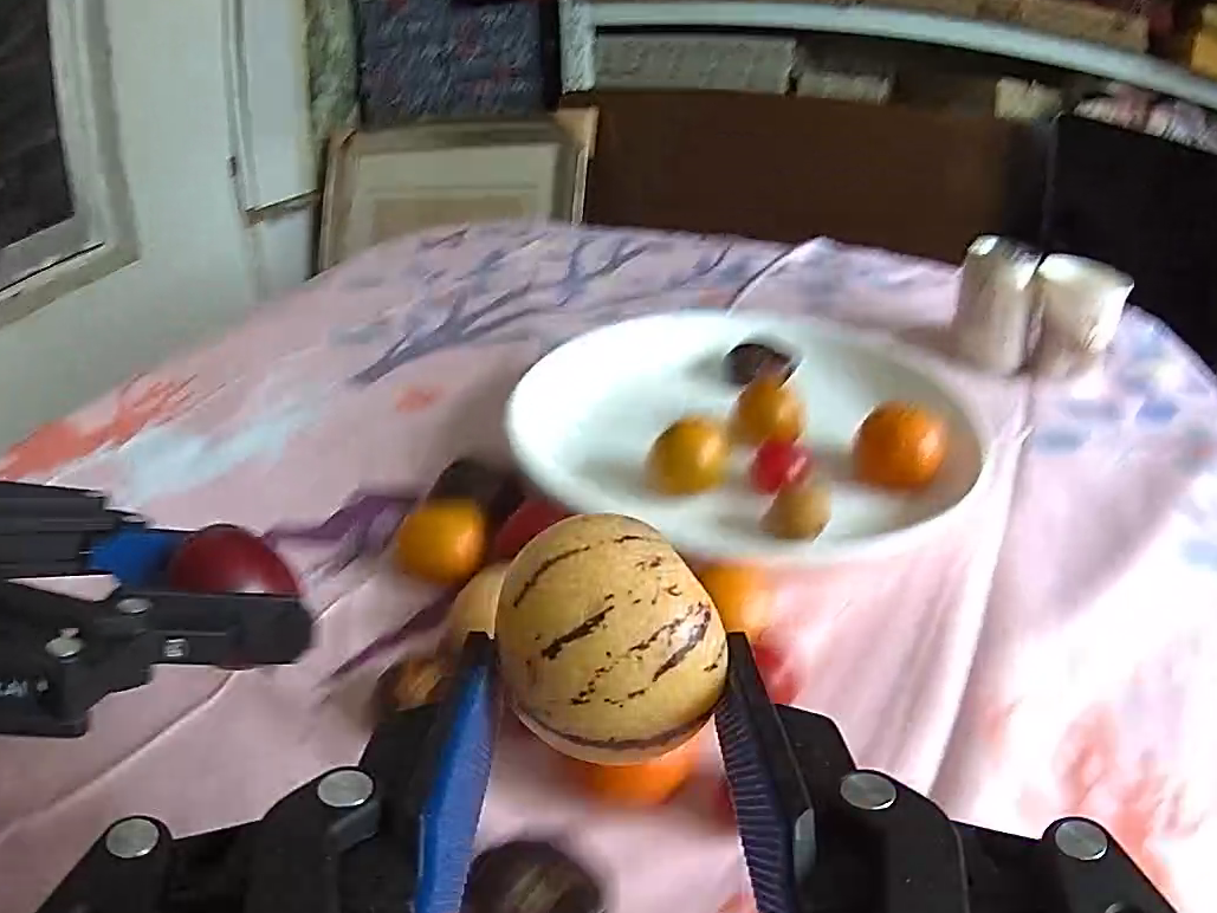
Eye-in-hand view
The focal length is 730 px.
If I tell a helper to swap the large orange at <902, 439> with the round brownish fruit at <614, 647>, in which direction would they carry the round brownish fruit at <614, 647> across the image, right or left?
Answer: right
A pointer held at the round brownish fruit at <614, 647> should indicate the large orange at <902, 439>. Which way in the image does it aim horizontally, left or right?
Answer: right
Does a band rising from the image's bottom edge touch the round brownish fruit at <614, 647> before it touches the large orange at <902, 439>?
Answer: yes
